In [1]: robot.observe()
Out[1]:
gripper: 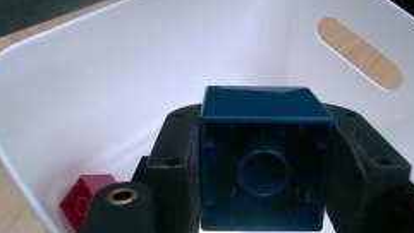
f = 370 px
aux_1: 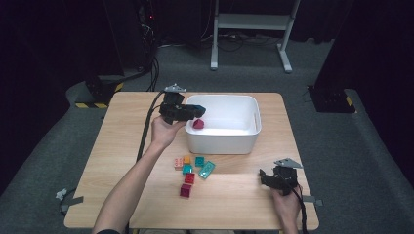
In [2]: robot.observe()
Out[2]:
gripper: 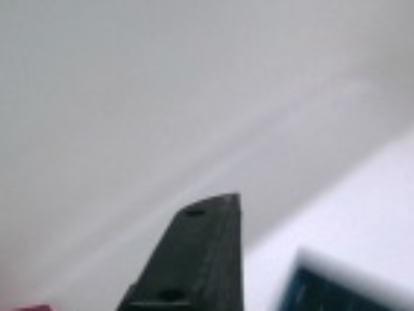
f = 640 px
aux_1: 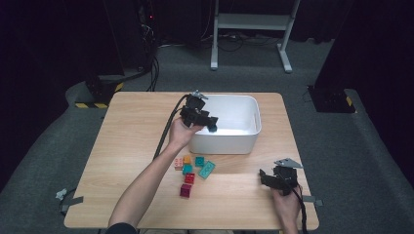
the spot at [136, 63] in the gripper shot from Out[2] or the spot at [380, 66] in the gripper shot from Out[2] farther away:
The spot at [380, 66] in the gripper shot from Out[2].
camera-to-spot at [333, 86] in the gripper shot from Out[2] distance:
29.4 centimeters.
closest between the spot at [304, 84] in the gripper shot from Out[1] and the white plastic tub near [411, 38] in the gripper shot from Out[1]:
The white plastic tub near [411, 38] in the gripper shot from Out[1].
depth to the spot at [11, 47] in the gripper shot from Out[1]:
17.2 centimeters.
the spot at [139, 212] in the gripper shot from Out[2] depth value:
25.7 centimeters.
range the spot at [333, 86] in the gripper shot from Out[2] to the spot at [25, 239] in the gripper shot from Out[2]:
15.0 centimeters.
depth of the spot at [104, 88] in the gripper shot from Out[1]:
24.4 centimeters.
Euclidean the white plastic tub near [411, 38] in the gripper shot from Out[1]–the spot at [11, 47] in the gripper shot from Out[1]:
25.0 centimeters.
